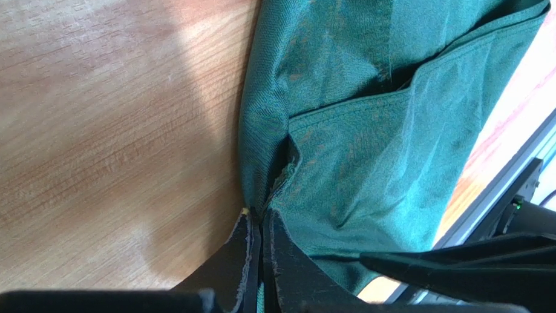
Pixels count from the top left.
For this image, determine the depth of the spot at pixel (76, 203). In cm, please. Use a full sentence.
The distance between the lens and the spot at pixel (76, 203) is 11.3 cm.
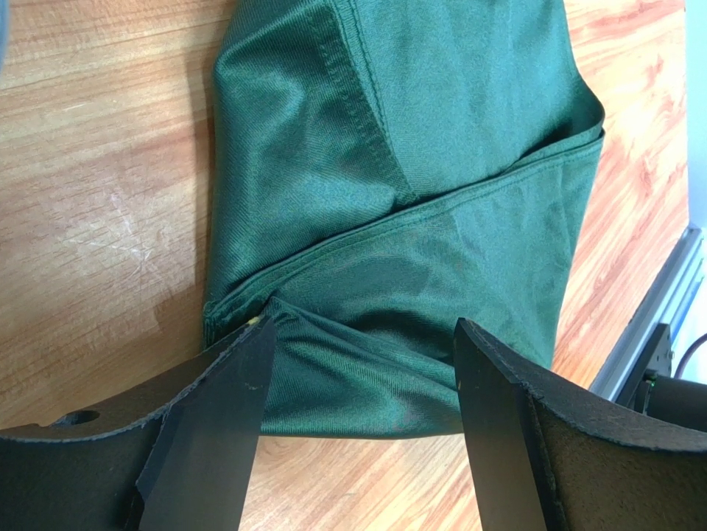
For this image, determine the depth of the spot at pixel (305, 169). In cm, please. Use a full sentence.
The distance between the lens and the spot at pixel (305, 169) is 16.1 cm.
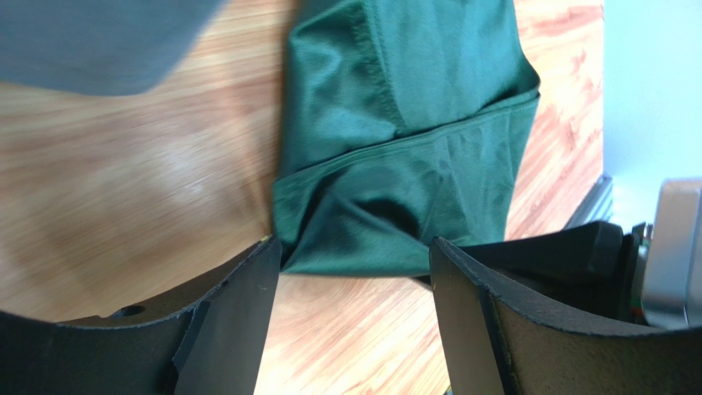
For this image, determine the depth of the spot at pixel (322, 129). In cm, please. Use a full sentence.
The distance between the lens and the spot at pixel (322, 129) is 17.9 cm.
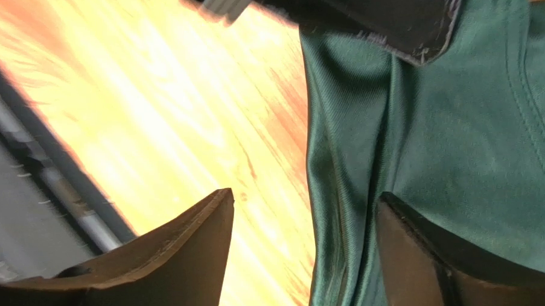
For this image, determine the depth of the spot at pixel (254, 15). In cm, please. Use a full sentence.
The distance between the lens and the spot at pixel (254, 15) is 17.5 cm.
